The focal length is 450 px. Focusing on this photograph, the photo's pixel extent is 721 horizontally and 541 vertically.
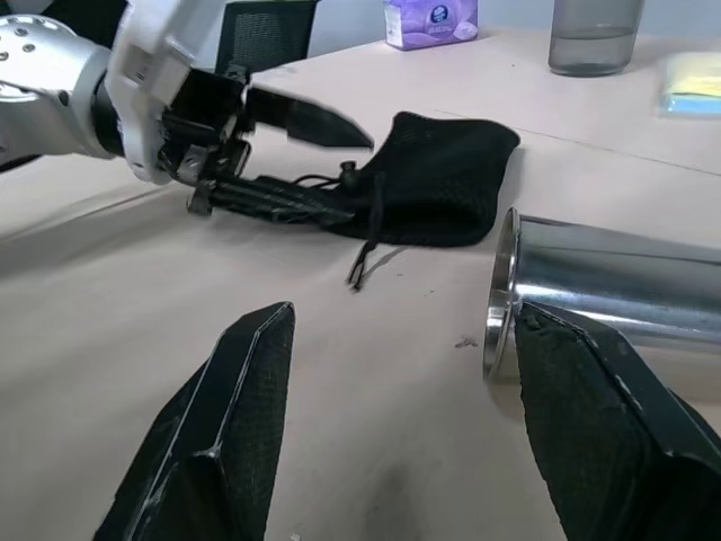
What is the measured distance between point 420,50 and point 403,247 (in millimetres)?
526

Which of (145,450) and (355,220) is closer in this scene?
(145,450)

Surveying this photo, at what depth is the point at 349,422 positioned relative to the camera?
0.480 ft

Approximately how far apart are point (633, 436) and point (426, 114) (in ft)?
1.24

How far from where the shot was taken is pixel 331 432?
0.471 ft

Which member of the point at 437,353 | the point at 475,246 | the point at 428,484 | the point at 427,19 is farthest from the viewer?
the point at 427,19

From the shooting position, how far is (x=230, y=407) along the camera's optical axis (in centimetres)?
6.3

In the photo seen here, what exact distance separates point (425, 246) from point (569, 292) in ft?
0.33

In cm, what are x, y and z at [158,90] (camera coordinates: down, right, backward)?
(-8.1, -8.9, -19.7)

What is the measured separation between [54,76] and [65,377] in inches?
5.69

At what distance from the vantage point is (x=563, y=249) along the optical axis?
0.456 ft

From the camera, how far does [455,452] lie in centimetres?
13.3

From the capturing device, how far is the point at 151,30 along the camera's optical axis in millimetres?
175

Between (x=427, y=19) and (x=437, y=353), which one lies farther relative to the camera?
(x=427, y=19)

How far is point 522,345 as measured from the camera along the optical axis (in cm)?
10.0

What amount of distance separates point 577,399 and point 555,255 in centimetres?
7.6

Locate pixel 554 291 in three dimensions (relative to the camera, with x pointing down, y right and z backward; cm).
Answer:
(0.6, 6.0, -13.3)

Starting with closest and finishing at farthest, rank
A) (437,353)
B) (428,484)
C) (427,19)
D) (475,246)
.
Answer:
(428,484) < (437,353) < (475,246) < (427,19)

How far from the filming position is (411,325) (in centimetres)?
18.2

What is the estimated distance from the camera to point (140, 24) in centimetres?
17.4

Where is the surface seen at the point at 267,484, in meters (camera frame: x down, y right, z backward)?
(0.037, -0.015, -0.077)

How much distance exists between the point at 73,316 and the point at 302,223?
12.3 centimetres

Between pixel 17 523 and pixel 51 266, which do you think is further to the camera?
pixel 51 266
